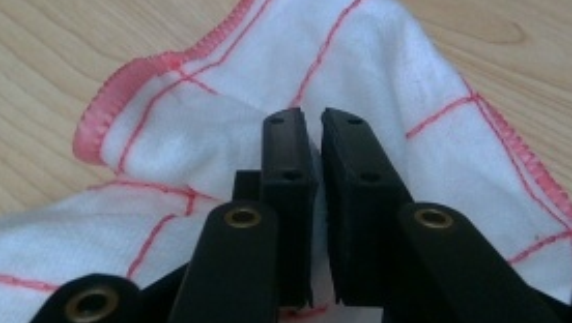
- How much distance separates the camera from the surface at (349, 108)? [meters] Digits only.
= 0.145
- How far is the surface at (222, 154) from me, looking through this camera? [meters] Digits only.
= 0.131
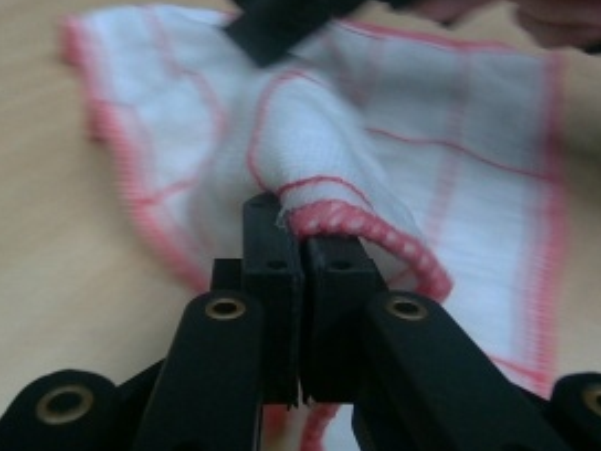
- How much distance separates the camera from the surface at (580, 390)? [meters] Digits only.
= 0.062
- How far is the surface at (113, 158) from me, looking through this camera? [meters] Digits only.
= 0.210
